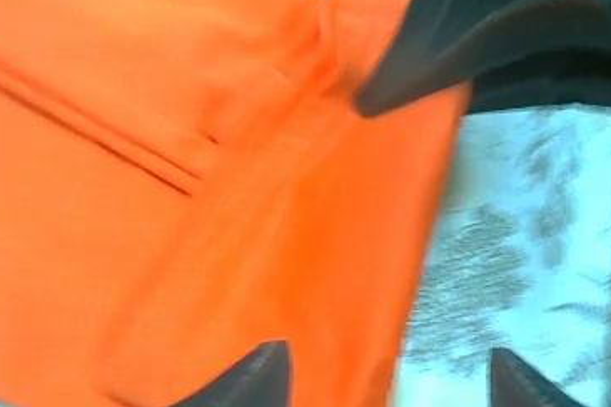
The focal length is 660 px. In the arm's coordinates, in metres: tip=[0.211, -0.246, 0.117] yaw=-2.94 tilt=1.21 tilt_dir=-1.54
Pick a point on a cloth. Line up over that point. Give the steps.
Cloth: at (132, 184)
Spot straight below the gripper: (323, 384)
Gap right in the image ≈ -0.057 m
Gap up in the image ≈ 0.072 m
Image right, in the arm's axes = (cos(yaw), sin(yaw)) = (cos(-2.94), sin(-2.94)) = (-0.980, -0.200)
Image up, in the arm's axes = (-sin(yaw), cos(yaw)) = (0.200, -0.980)
Move = gap right × image right + gap up × image up = -0.057 × (-0.980, -0.200) + 0.072 × (0.200, -0.980) = (0.070, -0.059) m
Goal = tip + move = (0.211, -0.246) + (0.070, -0.059) = (0.281, -0.305) m
Distance to move = √(0.070² + (-0.059)²) = 0.092 m
Already lined up (within 0.02 m)? 0.092 ≥ 0.02, so no
